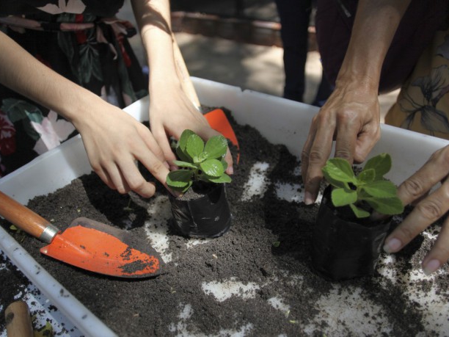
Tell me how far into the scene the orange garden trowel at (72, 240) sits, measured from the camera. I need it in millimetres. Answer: approximately 521 millimetres
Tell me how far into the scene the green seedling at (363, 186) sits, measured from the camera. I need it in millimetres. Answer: approximately 447 millimetres
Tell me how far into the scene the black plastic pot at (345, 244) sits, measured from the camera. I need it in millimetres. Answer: approximately 469 millimetres
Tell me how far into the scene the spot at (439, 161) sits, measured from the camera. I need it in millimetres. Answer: approximately 428 millimetres
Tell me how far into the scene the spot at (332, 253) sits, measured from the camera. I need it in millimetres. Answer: approximately 482 millimetres
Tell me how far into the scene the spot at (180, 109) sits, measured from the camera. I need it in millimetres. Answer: approximately 574 millimetres
